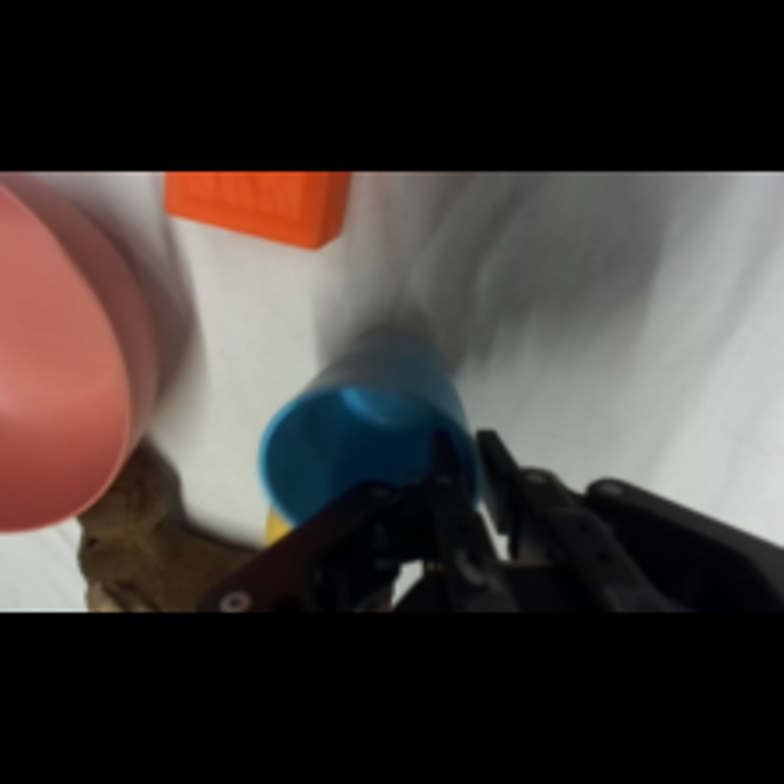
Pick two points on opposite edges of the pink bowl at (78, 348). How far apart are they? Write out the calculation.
Actual span ≈ 12.7 cm
Opposite edges: (78, 211), (78, 512)
Span in pixels = 512 − 211 = 301 px
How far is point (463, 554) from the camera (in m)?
0.082
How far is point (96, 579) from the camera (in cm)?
22.5
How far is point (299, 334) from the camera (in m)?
0.214
